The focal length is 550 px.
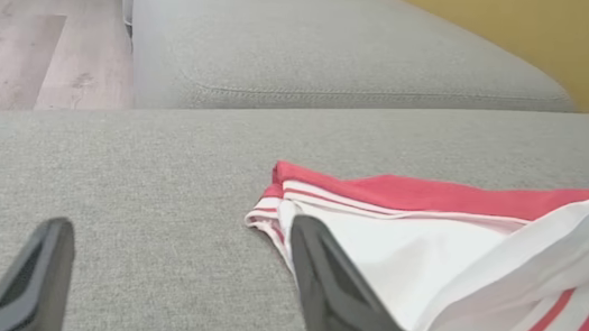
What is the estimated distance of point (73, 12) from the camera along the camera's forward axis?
2.262m

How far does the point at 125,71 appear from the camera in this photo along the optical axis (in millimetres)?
1654

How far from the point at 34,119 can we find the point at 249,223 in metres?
0.220

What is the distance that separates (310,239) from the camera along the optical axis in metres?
0.101

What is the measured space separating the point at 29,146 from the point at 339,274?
0.313 m

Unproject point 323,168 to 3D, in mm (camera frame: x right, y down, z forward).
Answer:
(17, 2, 365)

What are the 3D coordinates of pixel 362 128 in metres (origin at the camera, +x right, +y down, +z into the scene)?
(0.051, -0.029, 0.453)

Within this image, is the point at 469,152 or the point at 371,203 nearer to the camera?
the point at 371,203

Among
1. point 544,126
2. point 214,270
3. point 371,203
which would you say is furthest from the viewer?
point 544,126

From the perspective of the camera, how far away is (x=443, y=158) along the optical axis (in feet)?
1.333

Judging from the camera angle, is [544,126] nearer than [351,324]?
No

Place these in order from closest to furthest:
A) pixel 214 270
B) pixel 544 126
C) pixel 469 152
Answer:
pixel 214 270
pixel 469 152
pixel 544 126

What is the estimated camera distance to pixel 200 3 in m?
0.920

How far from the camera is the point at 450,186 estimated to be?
323mm

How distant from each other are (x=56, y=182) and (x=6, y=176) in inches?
1.25

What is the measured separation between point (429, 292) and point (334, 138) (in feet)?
0.638

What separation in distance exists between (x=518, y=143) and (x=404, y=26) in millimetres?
466

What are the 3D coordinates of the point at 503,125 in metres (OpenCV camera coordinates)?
(0.173, -0.034, 0.511)

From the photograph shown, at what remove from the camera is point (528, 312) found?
24.7 centimetres

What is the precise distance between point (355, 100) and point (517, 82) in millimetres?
232

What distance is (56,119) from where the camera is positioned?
40.7cm

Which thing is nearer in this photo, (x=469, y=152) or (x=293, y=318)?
(x=293, y=318)

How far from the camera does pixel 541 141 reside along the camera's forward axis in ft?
1.546
